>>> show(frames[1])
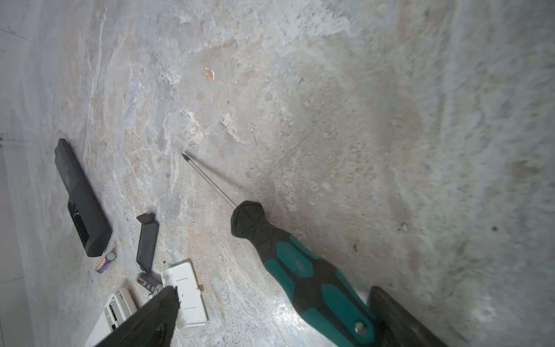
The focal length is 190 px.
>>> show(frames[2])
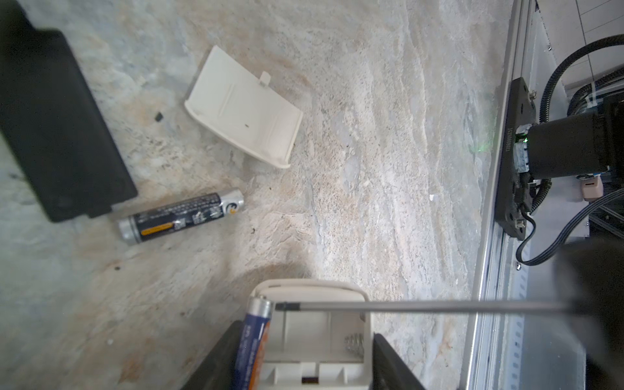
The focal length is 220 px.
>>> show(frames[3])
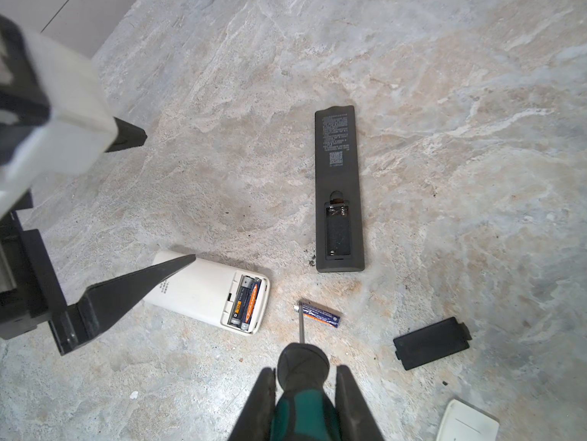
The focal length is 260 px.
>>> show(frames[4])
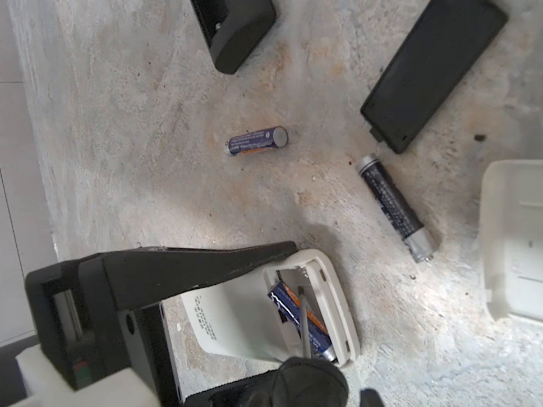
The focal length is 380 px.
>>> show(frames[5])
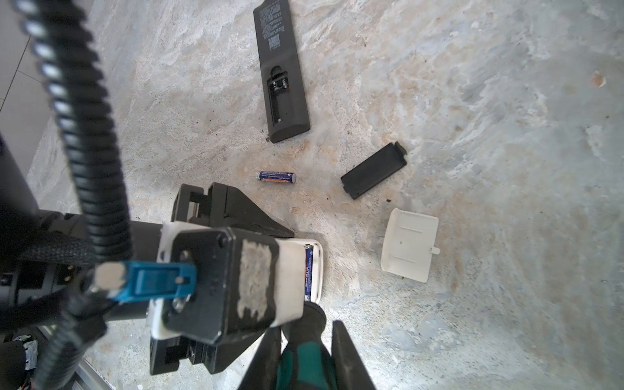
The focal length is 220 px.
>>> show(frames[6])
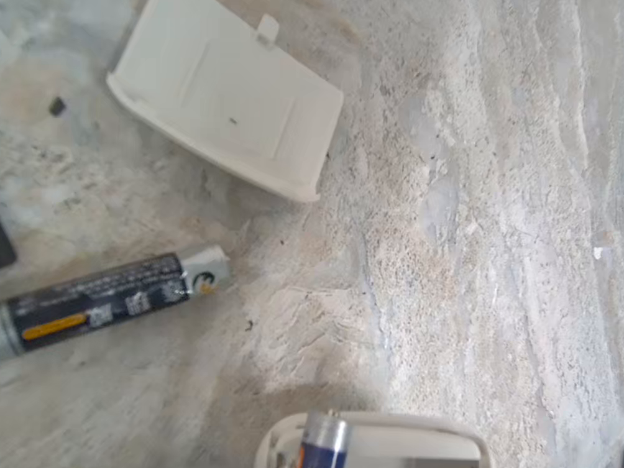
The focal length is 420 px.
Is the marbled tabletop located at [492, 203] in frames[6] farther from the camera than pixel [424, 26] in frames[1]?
yes
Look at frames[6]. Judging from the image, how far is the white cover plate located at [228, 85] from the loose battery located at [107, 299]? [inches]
2.1
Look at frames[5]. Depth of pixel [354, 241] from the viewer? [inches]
7.7
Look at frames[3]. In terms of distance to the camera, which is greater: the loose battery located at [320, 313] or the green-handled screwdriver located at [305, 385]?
loose battery
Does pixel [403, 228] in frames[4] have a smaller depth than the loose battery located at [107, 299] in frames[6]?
no
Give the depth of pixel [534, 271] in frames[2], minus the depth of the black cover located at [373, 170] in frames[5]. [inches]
4.8
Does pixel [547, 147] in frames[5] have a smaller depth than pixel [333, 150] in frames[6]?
no
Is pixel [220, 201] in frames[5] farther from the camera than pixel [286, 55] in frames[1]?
yes
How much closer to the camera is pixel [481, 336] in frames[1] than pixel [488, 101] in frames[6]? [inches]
2.9
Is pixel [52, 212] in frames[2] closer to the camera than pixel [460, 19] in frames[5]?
yes
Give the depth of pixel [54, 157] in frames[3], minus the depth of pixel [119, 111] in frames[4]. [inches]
-10.2
